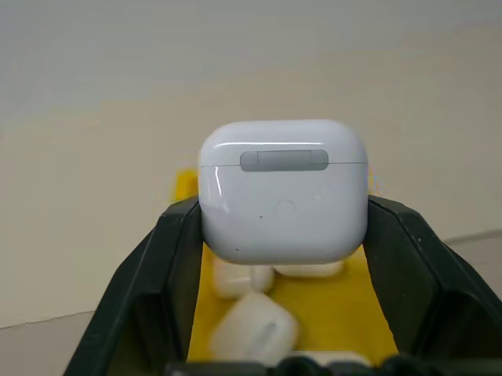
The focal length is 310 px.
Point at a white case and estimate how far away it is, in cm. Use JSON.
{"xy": [283, 184], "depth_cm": 8.7}
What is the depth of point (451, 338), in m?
0.062
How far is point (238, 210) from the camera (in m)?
0.087
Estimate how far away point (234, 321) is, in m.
0.192
